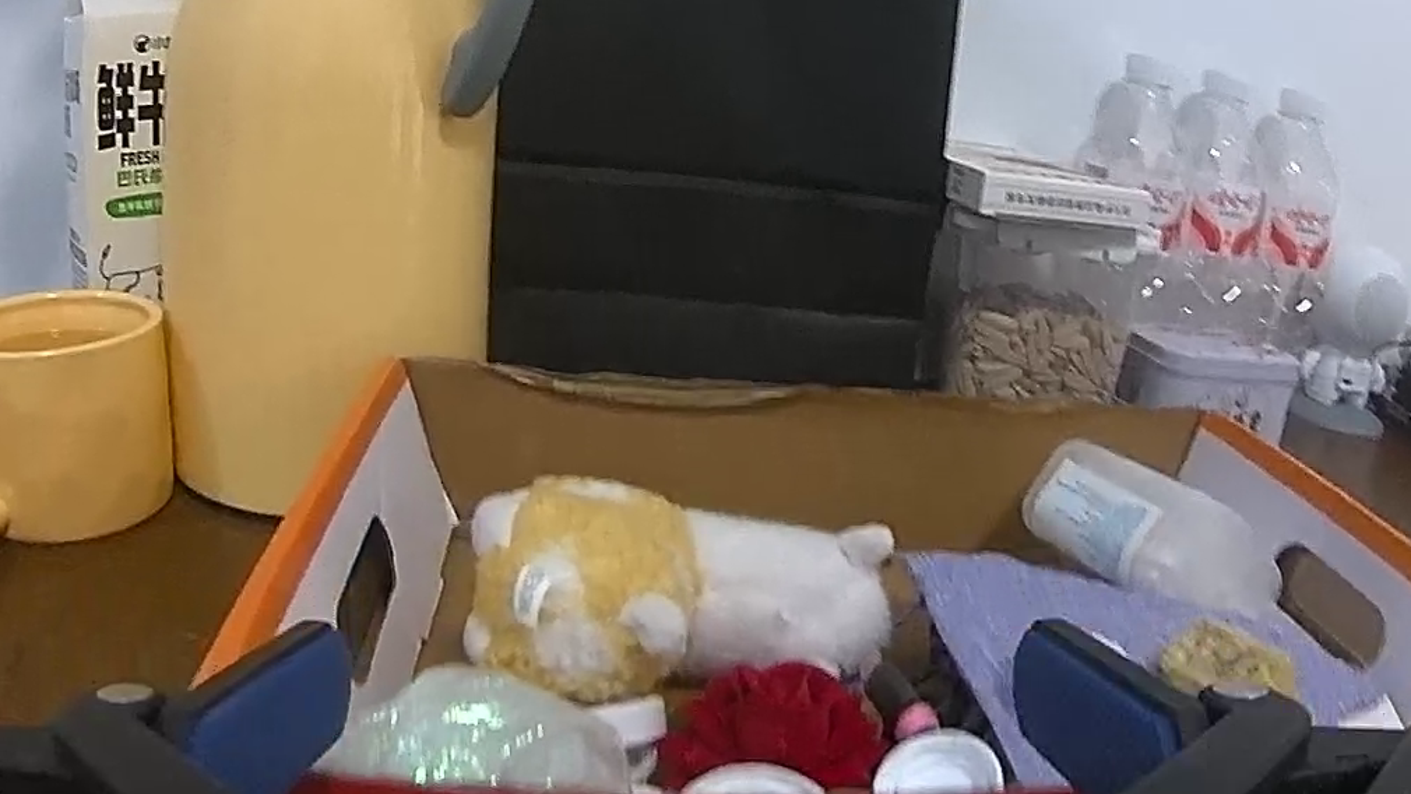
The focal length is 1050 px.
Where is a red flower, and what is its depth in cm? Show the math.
Pixel: (790, 719)
Edge pixels: (671, 726), (885, 728)
Span in the image = √((885 − 671)² + (728 − 726)²) = 214 px
Real span ≈ 5.4 cm
Depth = focal length × real span / span in the image = 1050 × 5.4 / 214 = 26.5 cm
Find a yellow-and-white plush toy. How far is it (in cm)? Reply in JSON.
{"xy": [664, 586], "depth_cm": 24.2}
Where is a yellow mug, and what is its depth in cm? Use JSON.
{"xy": [49, 418], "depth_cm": 33.0}
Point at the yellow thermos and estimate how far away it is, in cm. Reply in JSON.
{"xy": [335, 139], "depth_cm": 35.3}
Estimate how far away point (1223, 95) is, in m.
0.609
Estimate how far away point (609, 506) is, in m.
0.262
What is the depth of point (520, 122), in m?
0.504
